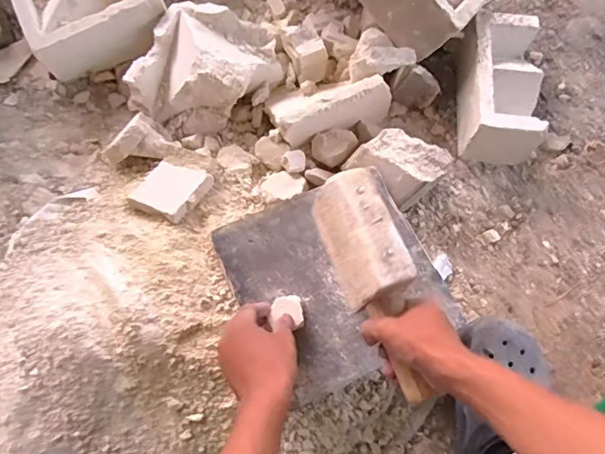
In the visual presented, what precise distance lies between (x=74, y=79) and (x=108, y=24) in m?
0.114

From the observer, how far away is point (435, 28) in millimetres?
706

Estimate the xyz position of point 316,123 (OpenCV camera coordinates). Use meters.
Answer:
(0.020, -0.147, 0.716)

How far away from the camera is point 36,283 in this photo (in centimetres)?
61.3

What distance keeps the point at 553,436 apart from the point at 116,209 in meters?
0.552

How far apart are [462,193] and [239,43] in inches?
15.70

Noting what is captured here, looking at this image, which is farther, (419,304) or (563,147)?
(563,147)

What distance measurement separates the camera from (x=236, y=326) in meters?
0.501

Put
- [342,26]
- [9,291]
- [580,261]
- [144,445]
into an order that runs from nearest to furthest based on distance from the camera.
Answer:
[144,445] → [9,291] → [580,261] → [342,26]

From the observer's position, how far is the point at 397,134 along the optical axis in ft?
2.314

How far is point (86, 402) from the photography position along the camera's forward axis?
54.9 cm

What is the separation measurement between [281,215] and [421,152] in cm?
21.2

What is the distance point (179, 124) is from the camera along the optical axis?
30.29 inches

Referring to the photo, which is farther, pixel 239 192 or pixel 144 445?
pixel 239 192

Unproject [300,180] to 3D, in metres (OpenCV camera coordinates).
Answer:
(-0.002, -0.065, 0.709)

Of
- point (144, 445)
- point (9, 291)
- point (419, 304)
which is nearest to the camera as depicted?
point (419, 304)

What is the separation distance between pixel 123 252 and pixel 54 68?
13.33 inches

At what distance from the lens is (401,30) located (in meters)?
0.744

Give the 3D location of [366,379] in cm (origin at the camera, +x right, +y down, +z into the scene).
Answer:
(8.0, 19.3, 62.5)

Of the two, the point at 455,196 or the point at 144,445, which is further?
the point at 455,196

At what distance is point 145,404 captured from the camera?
0.560m

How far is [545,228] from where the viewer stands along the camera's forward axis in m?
0.730

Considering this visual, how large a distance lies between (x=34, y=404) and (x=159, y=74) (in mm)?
464
